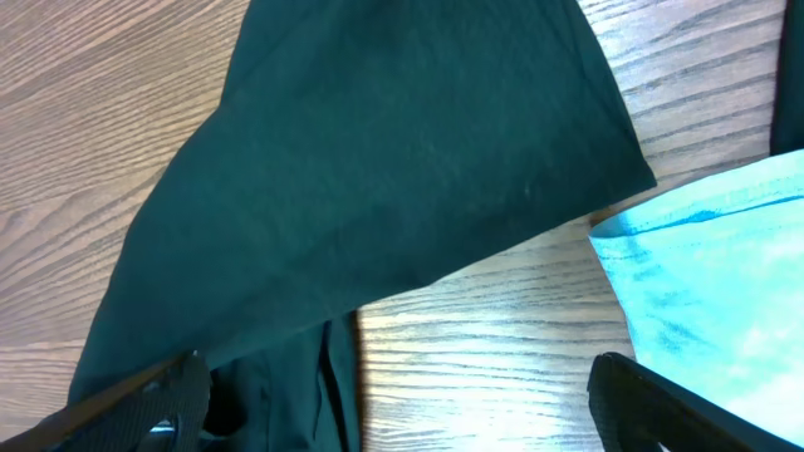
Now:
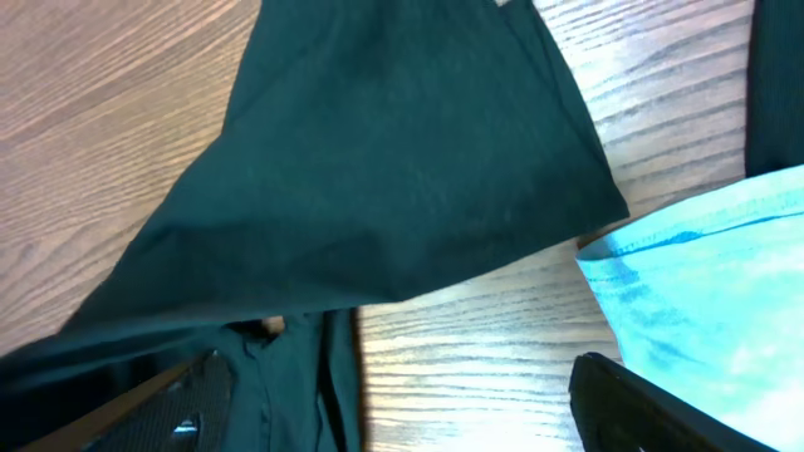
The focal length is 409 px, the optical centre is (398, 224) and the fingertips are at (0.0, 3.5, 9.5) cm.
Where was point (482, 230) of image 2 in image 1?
[500, 206]
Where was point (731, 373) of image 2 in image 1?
[741, 355]
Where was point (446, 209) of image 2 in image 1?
[461, 184]
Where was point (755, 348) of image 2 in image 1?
[765, 332]
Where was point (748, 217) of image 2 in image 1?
[769, 197]
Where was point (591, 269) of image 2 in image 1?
[604, 247]
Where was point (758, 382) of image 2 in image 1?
[767, 366]
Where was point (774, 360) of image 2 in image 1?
[785, 345]
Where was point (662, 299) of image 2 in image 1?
[675, 279]
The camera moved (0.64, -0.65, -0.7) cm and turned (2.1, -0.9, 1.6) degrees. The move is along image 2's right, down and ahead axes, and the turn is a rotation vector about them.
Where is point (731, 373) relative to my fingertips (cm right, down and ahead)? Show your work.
In image 1: (741, 355)
Lens distortion: small
With the camera's turn undone = (741, 355) rotated by (-2.1, 0.9, -1.6) degrees = (760, 364)
Parallax in x = 760 - 731 = 29 px
Pixels from centre = 760 - 398 = 362 px
Depth = (focal length × move right - pixels from centre × move ahead) / parallax = (409 × 0.64 - 362 × (-0.7)) / 29 = (261.76 - (-253.4)) / 29 = 515.16 / 29 = 17.8 cm
Right of the camera ≈ 14.7 cm
Down from the camera ≈ 6.6 cm
From the fingertips = (right, down, depth) - fingertips = (14.7, 6.6, 17.8) - (0.0, 3.5, 9.5) = (14.7, 3.1, 8.3) cm
If I closed now, would that point be between the fingertips? no
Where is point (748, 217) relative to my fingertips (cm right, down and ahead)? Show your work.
In image 1: (769, 197)
Lens distortion: small
With the camera's turn undone = (769, 197) rotated by (-2.1, 0.9, -1.6) degrees = (779, 201)
Parallax in x = 779 - 748 = 31 px
Pixels from centre = 779 - 398 = 381 px
Depth = (focal length × move right - pixels from centre × move ahead) / parallax = (409 × 0.64 - 381 × (-0.7)) / 31 = (261.76 - (-266.7)) / 31 = 528.46 / 31 = 17.0 cm
Right of the camera ≈ 14.7 cm
Down from the camera ≈ -0.3 cm
From the fingertips = (right, down, depth) - fingertips = (14.7, -0.3, 17.0) - (0.0, 3.5, 9.5) = (14.7, -3.8, 7.5) cm
If I closed now, would that point be between the fingertips? no
